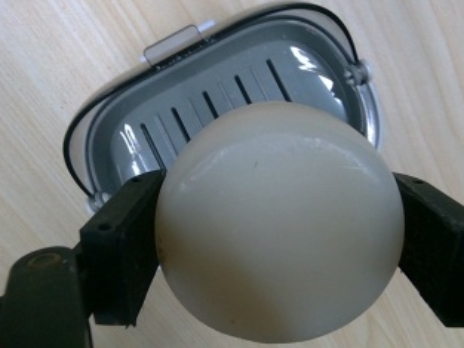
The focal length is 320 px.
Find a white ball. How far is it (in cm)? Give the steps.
Location: (279, 230)
Edge pixels: (156, 222), (402, 222)
Apparent size = 402 − 156 = 246 px
True size ≈ 6.3 cm
Distance from the camera = focal length × true size ÷ apparent size = 320 × 6.3 ÷ 246 = 8.2 cm
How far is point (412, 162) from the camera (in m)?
0.199
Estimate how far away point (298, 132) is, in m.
0.072
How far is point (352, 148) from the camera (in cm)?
7.4
